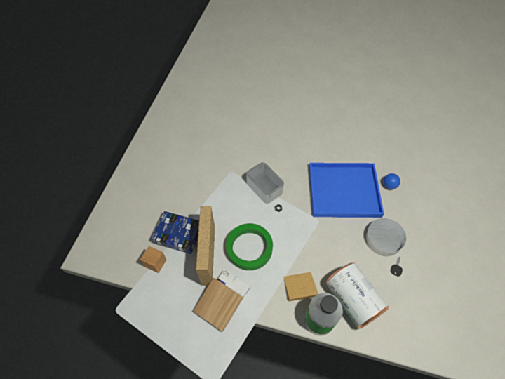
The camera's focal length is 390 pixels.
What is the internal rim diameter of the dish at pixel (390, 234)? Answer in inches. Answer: 3.2
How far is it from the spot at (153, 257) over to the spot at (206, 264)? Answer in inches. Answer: 5.4
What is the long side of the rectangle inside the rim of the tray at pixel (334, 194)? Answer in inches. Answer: 6.1
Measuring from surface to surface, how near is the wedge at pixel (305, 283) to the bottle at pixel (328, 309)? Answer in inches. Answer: 0.7
